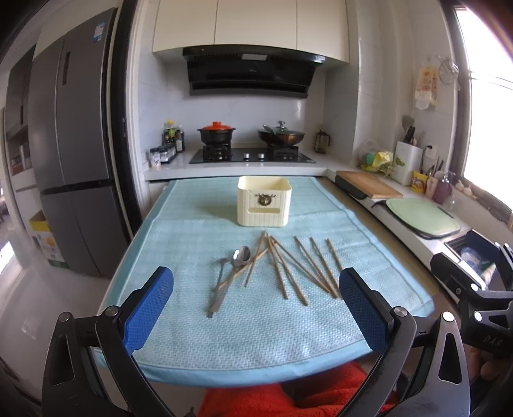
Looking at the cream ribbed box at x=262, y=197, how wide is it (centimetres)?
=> I'd put it at 15.6 centimetres.
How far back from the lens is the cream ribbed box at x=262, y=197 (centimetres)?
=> 57.6 centimetres from the camera.
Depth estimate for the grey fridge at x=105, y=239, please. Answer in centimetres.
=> Estimated at 102.4 centimetres.
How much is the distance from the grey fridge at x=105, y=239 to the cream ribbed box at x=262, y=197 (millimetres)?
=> 1119 millimetres or so.
